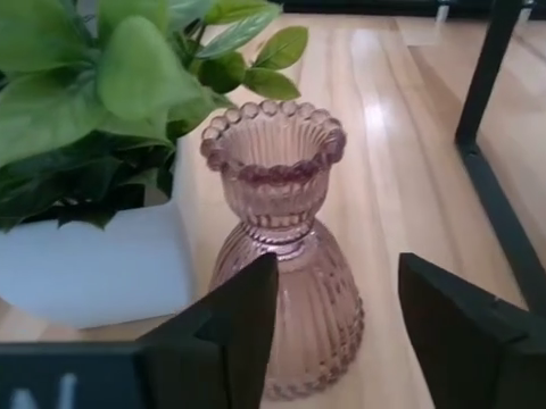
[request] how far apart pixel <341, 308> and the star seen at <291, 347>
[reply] I can't spot any star.
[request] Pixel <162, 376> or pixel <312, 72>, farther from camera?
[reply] pixel <312, 72>
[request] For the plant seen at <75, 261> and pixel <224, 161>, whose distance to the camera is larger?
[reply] the plant seen at <75, 261>
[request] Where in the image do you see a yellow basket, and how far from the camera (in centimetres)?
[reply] I can't answer that: there isn't a yellow basket in the photo.
